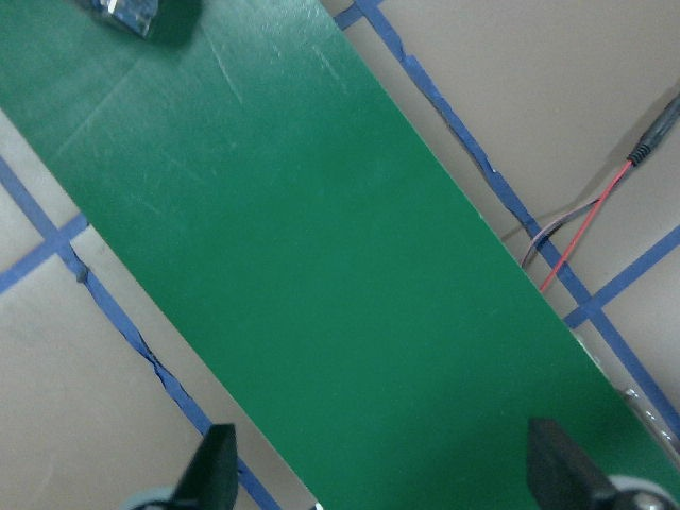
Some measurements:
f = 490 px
Q1. Is pixel (611, 168) at less than 200 mm from the camera?
(1) Yes
(2) No
A1. 2

Q2. Quick one: depth of pixel (402, 361)?
(1) 161 mm
(2) 544 mm
(3) 363 mm
(4) 242 mm
A2. 4

Q3. Estimate, in the real 3D scene, the distance from pixel (611, 168) to pixel (650, 320).
(1) 149 mm
(2) 220 mm
(3) 101 mm
A3. 3

Q4. Determine whether pixel (526, 414) is located at a distance greater than 100 mm from the camera.
(1) Yes
(2) No
A4. 1

Q5. What's the straight distance from pixel (402, 361) over to pixel (408, 347)?
A5. 7 mm

Q6. Pixel (650, 320) or pixel (408, 347): which one is farther away from the camera?
(1) pixel (650, 320)
(2) pixel (408, 347)
A6. 1

Q7. Guess how far pixel (549, 259) is from the lens.
(1) 659 mm
(2) 72 mm
(3) 314 mm
(4) 150 mm
A7. 3

Q8. If you stretched a string from pixel (526, 414) straight to pixel (549, 259), how long would it be?
(1) 28 mm
(2) 112 mm
(3) 56 mm
A8. 2

